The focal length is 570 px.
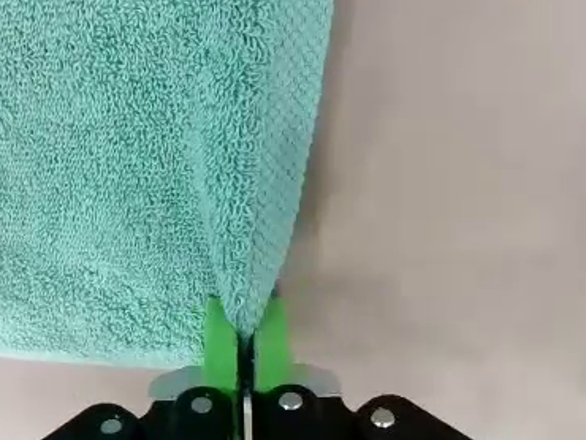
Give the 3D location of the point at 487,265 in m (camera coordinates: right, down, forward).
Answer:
(0.053, 0.013, 0.152)

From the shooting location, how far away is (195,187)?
13.9cm

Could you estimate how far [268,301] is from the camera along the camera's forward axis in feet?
0.47

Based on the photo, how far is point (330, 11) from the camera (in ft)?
0.40

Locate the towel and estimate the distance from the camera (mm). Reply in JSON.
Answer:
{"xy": [26, 59], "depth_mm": 126}

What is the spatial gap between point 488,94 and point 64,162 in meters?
0.11

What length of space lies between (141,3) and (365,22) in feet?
0.17

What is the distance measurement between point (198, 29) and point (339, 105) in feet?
0.12

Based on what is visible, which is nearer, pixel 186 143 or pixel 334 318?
pixel 186 143

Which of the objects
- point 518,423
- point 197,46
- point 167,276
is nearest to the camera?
point 197,46

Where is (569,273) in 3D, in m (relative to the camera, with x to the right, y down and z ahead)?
(0.080, 0.016, 0.153)

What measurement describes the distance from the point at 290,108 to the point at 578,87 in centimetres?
7.5

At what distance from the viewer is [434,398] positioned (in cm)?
17.0

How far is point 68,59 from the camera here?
0.417 ft

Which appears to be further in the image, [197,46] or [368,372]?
[368,372]

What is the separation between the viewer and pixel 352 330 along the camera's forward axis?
0.16 m

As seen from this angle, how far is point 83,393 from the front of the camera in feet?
0.56

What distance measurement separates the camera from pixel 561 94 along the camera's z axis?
133mm
